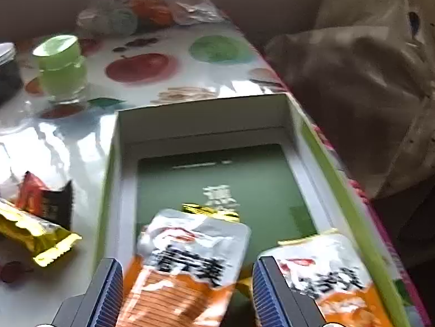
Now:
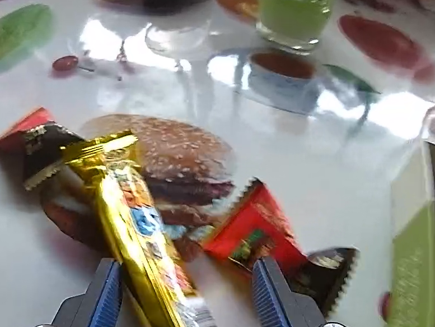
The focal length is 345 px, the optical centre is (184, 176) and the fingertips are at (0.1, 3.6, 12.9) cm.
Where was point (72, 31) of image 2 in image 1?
out of view
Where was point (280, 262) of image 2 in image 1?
[39, 199]
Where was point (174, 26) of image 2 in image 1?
[2, 115]
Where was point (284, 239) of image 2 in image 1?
[39, 188]
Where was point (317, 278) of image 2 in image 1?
[53, 199]
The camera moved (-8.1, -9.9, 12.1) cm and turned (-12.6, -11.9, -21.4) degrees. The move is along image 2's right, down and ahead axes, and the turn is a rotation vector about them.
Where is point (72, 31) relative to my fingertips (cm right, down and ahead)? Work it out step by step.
In image 1: out of view, so can't triangulate
Depth ~ 24.5 cm
Right of the camera ~ -8.8 cm
Down from the camera ~ -11.4 cm
Offset = (right, down, depth) - fingertips = (-8.8, -11.4, 24.5) - (0.1, 3.6, 12.9) = (-8.9, -15.0, 11.6) cm
Between the fingers? no
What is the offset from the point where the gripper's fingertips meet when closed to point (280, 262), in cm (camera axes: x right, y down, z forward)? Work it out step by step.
In image 1: (39, 199)
Lens distortion: large, but it mostly cancels out here
Without the rotation = (39, 199) rotated by (12.6, 11.9, 21.4) degrees = (129, 85)
Parallax in y = 85 - 262 = -177 px
Pixels from centre = 85 - 176 = -91 px
Depth = (focal length * move down - pixels from centre * move ahead) / parallax = (345 * (-9.9) - (-91) * 12.1) / (-177) = (-3415.5 - (-1101.1)) / (-177) = -2314.4 / (-177) = 13.1 cm
Right of the camera ~ 3.8 cm
Down from the camera ~ 3.4 cm
Offset = (right, down, depth) - fingertips = (3.8, 3.4, 13.1) - (0.1, 3.6, 12.9) = (3.7, -0.2, 0.2) cm
Between the fingers? maybe
